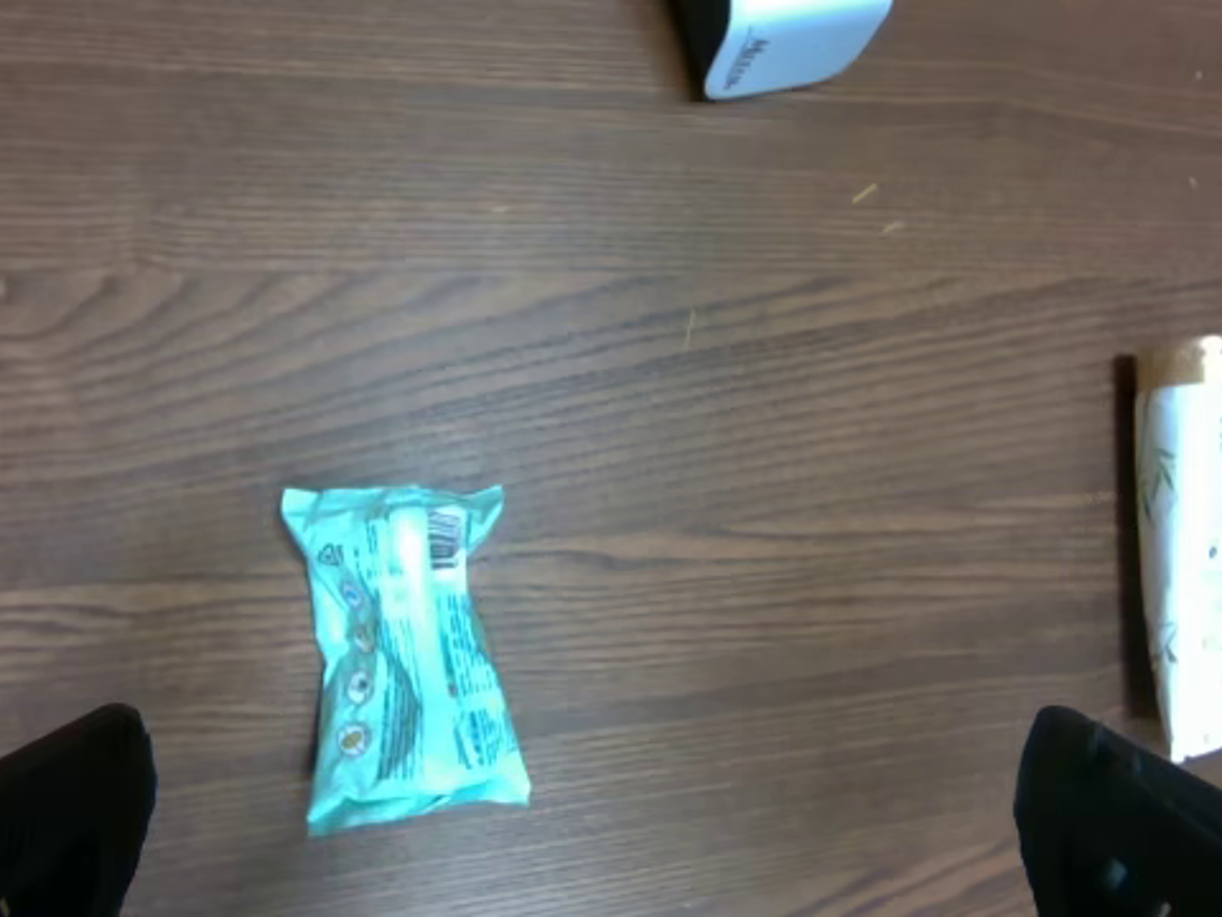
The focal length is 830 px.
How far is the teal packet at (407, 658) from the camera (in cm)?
31.3
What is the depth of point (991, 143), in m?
0.45
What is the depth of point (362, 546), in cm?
31.4
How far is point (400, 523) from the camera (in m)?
0.32
